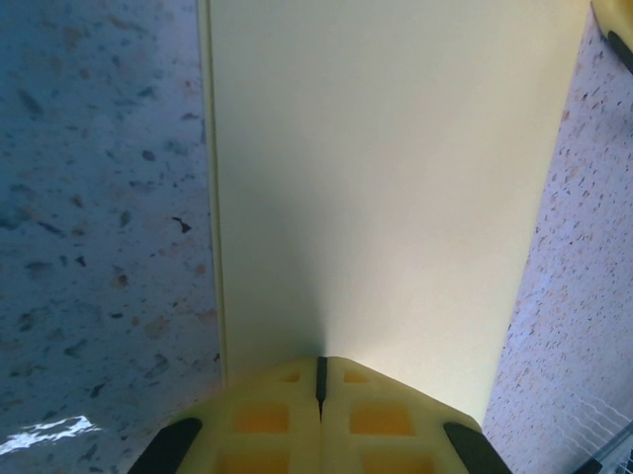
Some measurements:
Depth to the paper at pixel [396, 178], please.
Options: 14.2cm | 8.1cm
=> 8.1cm
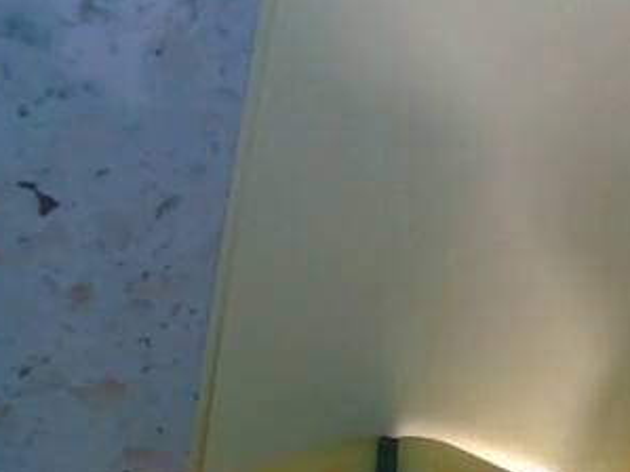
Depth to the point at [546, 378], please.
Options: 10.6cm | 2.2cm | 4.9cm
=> 10.6cm
